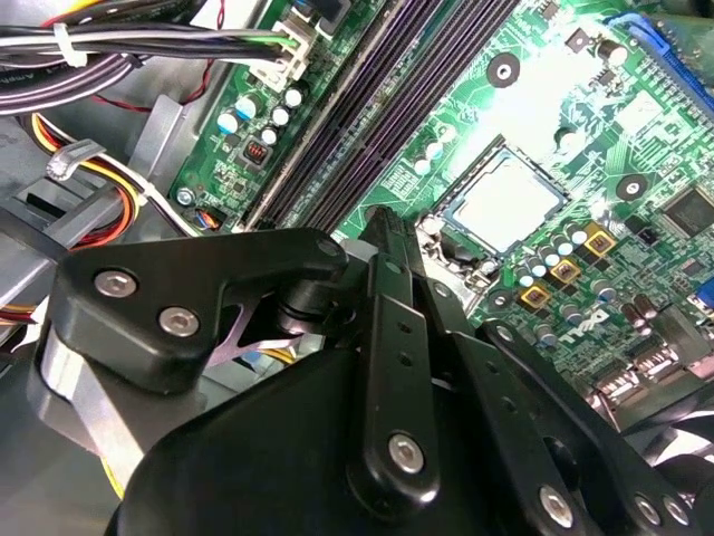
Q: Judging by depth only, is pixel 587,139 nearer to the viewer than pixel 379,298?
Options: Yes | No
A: No
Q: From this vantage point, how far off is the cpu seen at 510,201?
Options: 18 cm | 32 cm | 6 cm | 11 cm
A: 18 cm
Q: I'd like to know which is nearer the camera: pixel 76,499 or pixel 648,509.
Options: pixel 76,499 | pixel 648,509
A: pixel 648,509
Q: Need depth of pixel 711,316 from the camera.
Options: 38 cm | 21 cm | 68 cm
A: 21 cm
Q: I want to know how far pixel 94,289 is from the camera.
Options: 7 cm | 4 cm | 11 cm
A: 7 cm
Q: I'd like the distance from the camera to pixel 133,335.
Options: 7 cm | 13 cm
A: 7 cm
